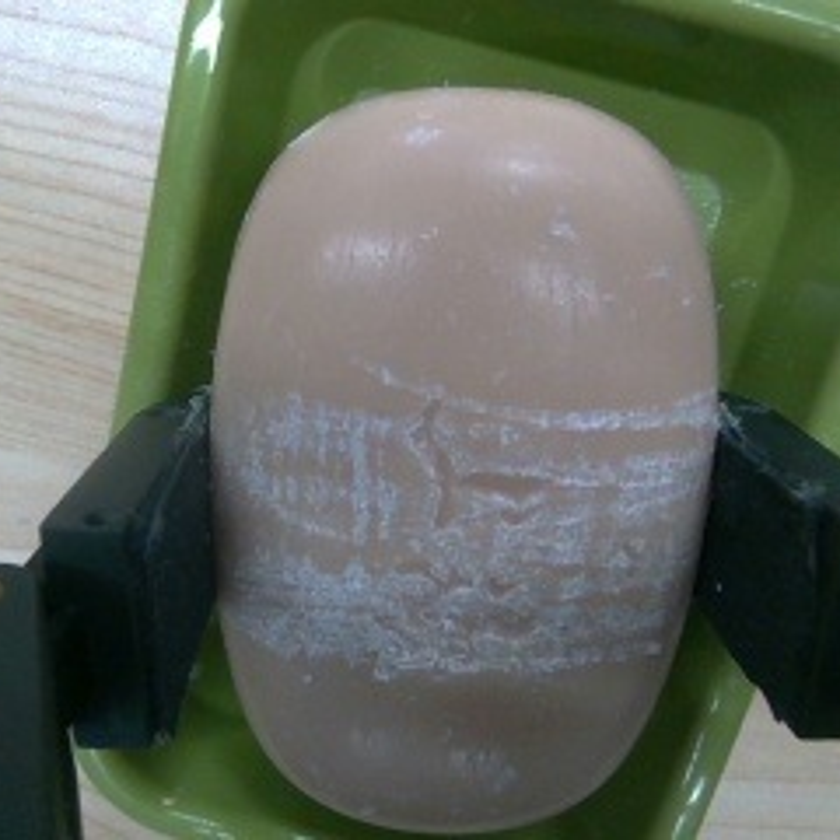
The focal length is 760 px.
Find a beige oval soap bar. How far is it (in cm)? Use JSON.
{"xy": [463, 355], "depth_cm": 7.1}
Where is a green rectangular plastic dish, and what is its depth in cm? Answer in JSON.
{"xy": [778, 92], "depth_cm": 9.5}
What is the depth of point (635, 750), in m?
0.115
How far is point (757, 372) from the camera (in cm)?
10.9
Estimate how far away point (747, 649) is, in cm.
8.0
